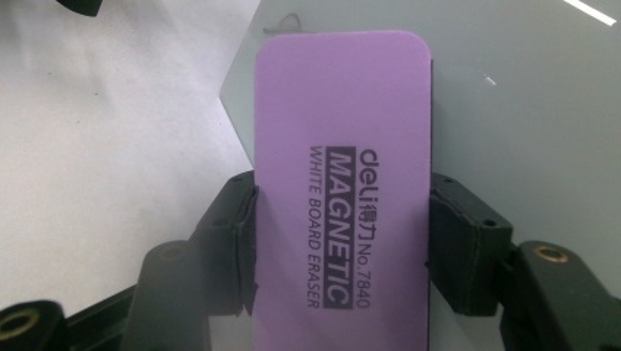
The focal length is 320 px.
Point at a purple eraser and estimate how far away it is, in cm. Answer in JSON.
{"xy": [343, 101], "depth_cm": 8.5}
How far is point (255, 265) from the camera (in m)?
0.09
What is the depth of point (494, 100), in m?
0.10
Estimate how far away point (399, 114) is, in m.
0.08
